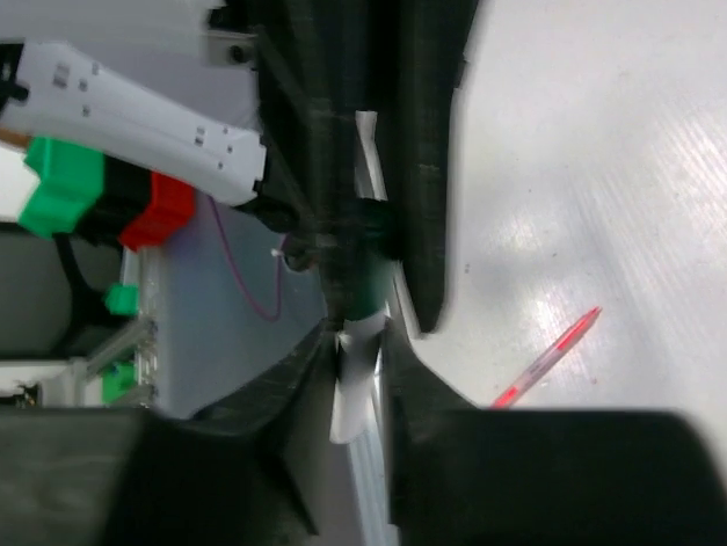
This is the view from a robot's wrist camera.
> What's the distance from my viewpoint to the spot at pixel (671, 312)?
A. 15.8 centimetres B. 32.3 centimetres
B
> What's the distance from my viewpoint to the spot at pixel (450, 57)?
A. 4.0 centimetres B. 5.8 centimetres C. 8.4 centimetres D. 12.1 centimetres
C
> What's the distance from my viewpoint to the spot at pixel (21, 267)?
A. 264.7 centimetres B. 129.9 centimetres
B
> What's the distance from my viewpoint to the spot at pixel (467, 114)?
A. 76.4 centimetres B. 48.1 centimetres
B
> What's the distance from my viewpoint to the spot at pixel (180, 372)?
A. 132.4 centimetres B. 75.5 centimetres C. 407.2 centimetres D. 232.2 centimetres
B
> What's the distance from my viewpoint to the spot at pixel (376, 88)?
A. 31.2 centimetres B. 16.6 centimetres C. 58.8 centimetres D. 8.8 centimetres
D
